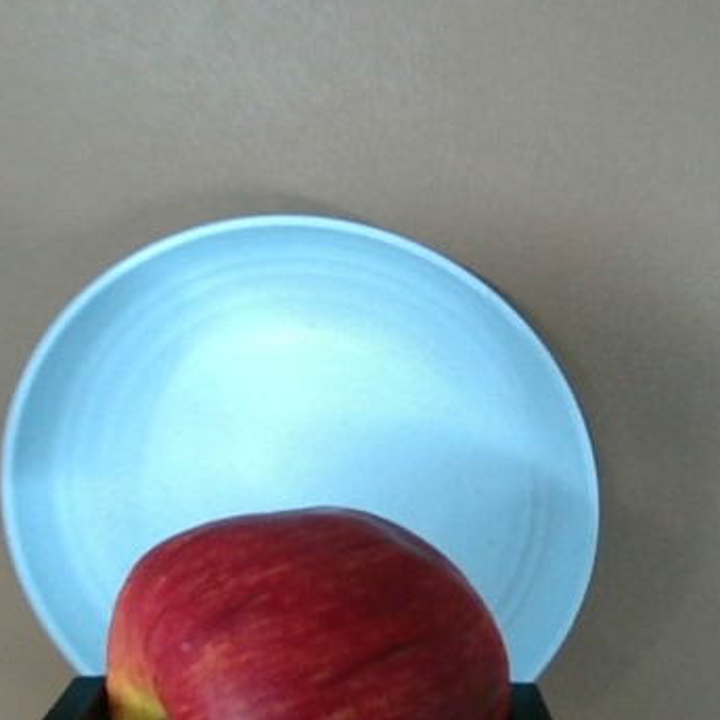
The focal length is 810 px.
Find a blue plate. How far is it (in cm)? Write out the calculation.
Location: (258, 363)
Endpoints: (5, 442), (591, 450)
Size in the image = sqrt((591 - 5)^2 + (450 - 442)^2) = 586 px
True size ≈ 19.6 cm
Depth = focal length * true size / size in the image = 810 * 19.6 / 586 = 27.1 cm
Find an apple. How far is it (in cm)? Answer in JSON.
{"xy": [310, 666], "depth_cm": 11.6}
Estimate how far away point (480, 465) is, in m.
0.280
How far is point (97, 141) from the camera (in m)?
0.266
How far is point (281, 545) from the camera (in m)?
0.132
